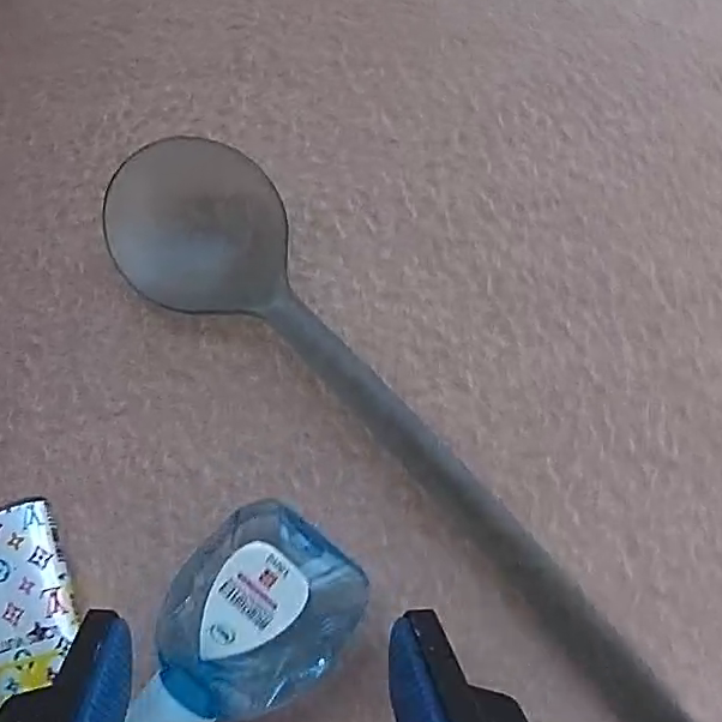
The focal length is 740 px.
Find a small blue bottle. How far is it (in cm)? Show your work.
Location: (264, 609)
Edges: (168, 594), (281, 703)
Size in pixels = √((281 - 168)² + (703 - 594)²) = 157 px
True size ≈ 2.7 cm
Distance from the camera = focal length · true size / size in pixels = 740 · 2.7 / 157 = 12.7 cm
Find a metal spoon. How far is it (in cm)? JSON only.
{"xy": [191, 214], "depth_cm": 14.8}
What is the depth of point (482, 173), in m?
0.146
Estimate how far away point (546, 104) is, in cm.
14.6
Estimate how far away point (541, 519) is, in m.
0.130
